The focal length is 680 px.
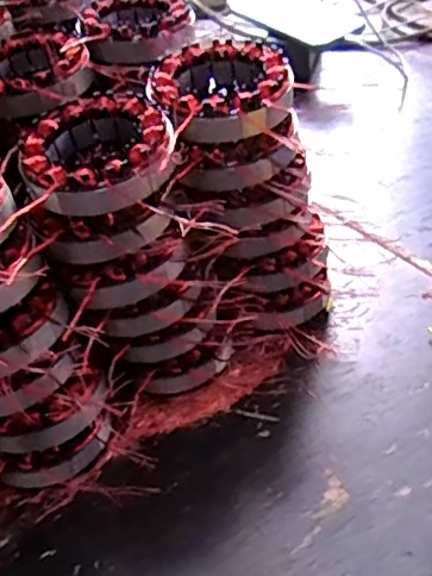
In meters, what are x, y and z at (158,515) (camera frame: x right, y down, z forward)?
(-0.035, 0.140, 0.405)

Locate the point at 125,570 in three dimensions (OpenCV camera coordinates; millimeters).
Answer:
(-52, 164, 382)

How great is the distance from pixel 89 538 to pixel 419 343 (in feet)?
0.88

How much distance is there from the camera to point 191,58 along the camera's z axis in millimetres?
445

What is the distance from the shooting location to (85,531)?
402 mm

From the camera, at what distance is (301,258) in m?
0.48

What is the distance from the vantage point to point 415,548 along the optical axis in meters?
0.37

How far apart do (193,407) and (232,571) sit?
12.5 centimetres

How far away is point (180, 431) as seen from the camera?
1.494ft

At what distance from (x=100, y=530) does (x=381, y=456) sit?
0.18 metres

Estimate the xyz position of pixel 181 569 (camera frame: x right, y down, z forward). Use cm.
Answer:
(-2.0, 16.2, 37.9)

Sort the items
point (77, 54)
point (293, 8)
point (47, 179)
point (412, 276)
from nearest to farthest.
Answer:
1. point (47, 179)
2. point (77, 54)
3. point (412, 276)
4. point (293, 8)

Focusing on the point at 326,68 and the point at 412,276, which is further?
the point at 326,68

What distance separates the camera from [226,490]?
1.369 ft

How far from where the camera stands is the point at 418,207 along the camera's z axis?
62.0 centimetres

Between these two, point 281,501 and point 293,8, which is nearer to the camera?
point 281,501

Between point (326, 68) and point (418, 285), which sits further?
point (326, 68)

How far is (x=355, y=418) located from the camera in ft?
1.48

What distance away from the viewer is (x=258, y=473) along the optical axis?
0.43 m

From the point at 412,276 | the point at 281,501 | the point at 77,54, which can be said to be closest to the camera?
the point at 281,501

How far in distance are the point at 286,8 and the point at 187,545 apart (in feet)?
2.46

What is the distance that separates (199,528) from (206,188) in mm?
212

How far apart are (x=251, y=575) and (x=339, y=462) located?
9.4 cm
